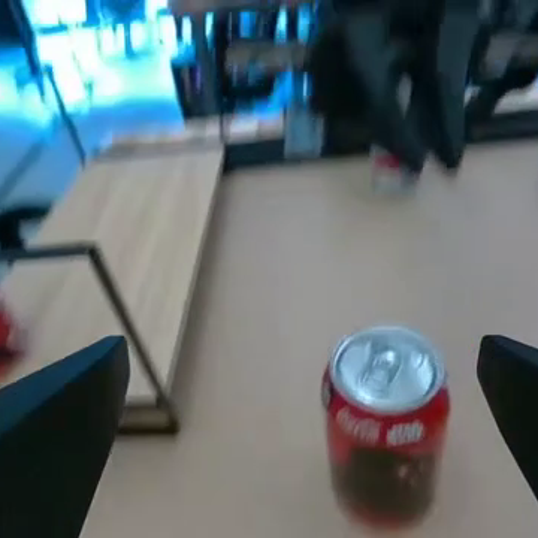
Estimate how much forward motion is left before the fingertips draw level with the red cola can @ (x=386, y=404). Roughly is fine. 0.09 metres
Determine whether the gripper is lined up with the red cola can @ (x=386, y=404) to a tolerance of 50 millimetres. no
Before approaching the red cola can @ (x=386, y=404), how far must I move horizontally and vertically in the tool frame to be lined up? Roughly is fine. 0.05 metres to the right and 0.08 metres down
